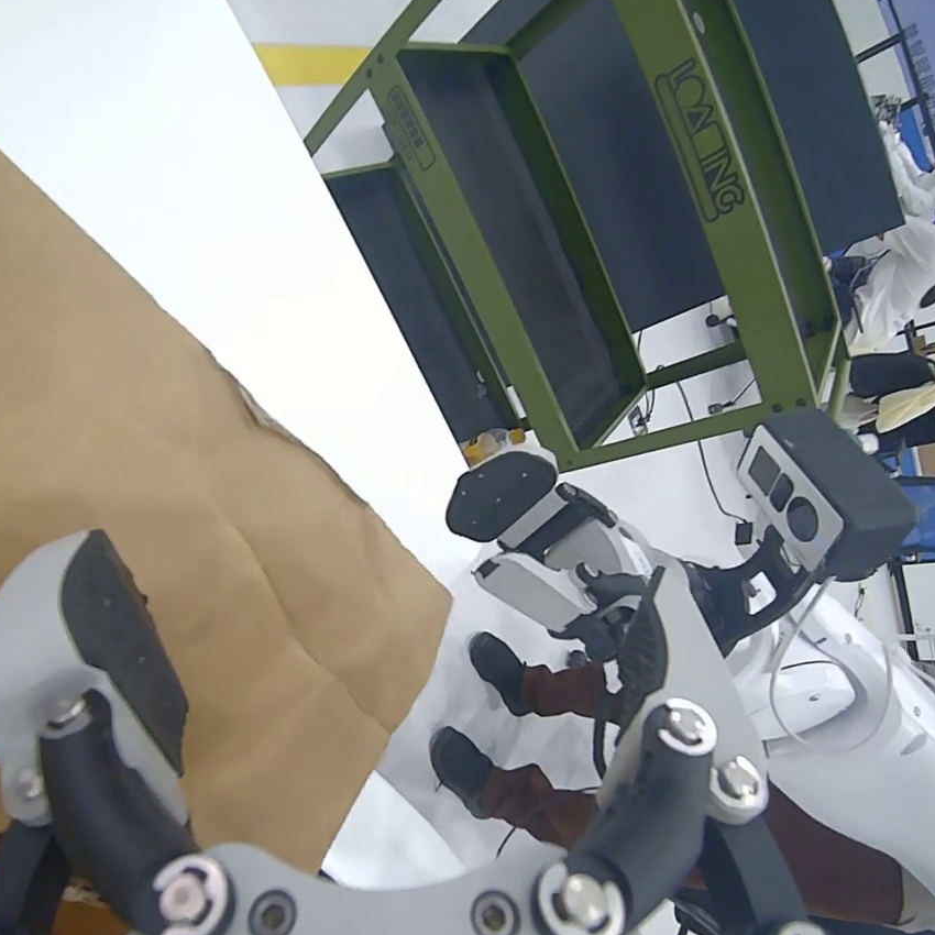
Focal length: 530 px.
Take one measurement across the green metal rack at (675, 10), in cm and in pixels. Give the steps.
Actual span: about 60.0 cm
Edges: (430, 258), (779, 125)
Span in the image = sqrt((779 - 430)^2 + (258 - 125)^2) = 373 px
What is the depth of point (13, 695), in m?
0.08
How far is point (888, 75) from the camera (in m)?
2.97
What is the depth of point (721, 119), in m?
0.52
